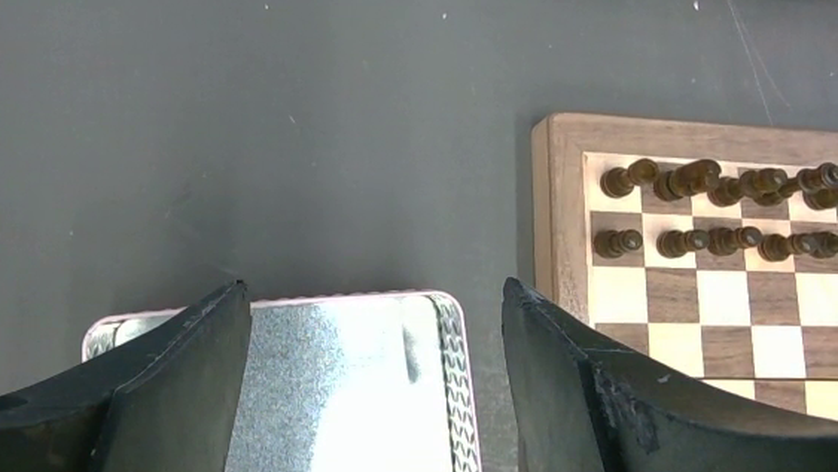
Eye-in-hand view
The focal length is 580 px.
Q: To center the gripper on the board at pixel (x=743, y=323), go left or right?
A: right
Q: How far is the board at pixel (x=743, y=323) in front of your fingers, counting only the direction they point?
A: 3in
